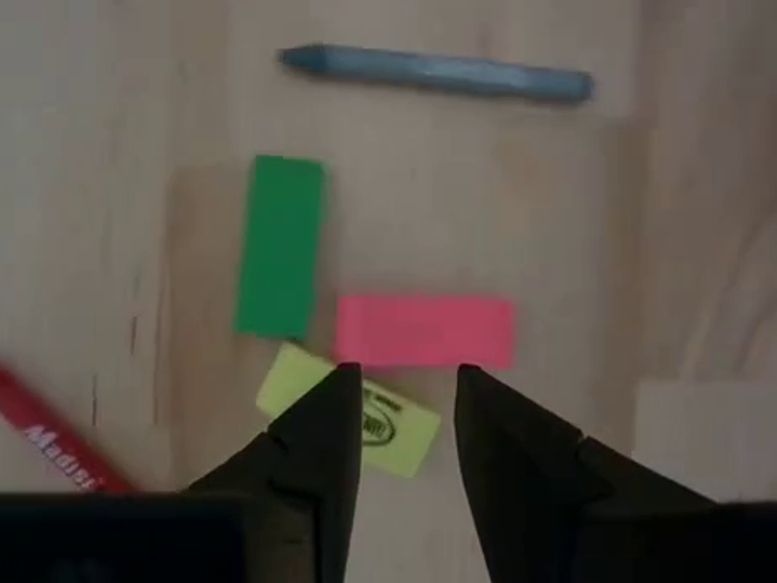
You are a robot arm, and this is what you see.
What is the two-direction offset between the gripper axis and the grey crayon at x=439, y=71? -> 0.4 in to the right, 2.5 in up.
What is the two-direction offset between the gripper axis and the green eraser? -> 1.3 in to the left, 0.7 in up.
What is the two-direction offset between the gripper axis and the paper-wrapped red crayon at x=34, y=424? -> 3.9 in to the left, 0.9 in down.
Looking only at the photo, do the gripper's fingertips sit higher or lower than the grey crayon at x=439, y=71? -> Lower.
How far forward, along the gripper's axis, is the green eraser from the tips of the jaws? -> 1.9 in.
